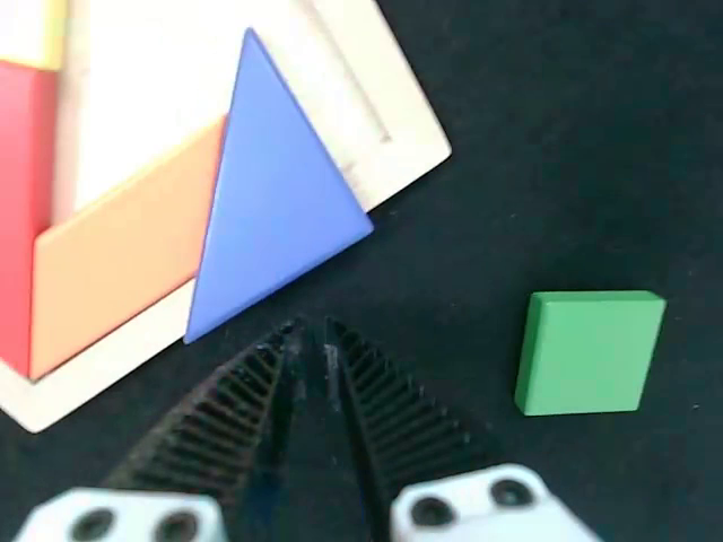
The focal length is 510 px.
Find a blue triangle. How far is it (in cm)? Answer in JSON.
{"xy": [271, 192], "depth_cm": 11.6}
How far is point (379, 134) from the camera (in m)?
0.122
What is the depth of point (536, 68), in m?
0.124
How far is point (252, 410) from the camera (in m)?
0.096
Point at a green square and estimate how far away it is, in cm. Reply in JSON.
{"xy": [589, 353], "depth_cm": 14.2}
